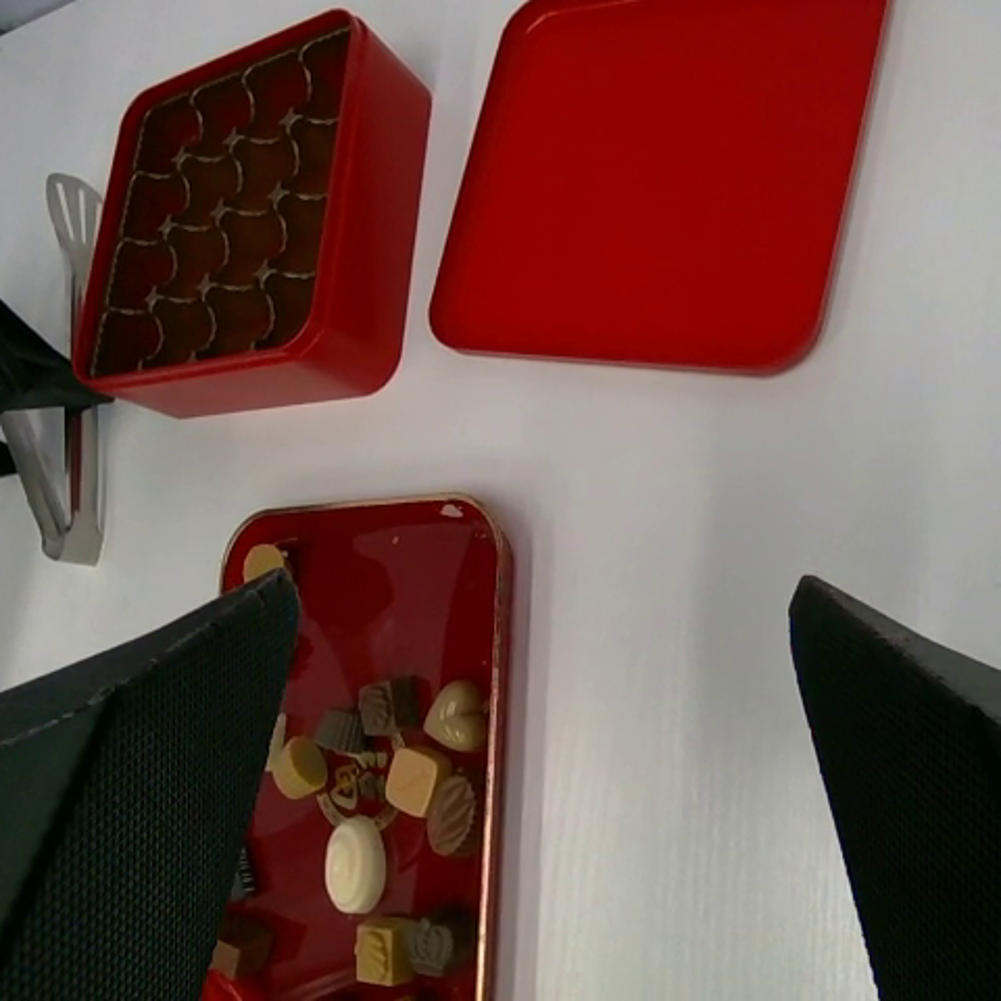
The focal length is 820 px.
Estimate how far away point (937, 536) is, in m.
0.275
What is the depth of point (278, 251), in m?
0.402
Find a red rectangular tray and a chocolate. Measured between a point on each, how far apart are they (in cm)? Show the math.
Red rectangular tray: at (253, 255), depth: about 41.1 cm
Chocolate: at (457, 808), depth: about 32.2 cm
Gap in the image plane: about 27.1 cm
Depth gap = 41.1 - 32.2 = 8.9 cm
Straight-line distance = sqrt(gap in the image plane^2 + depth gap^2) = sqrt(27.1^2 + 8.9^2) = 28.5 cm
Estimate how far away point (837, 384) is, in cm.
30.2
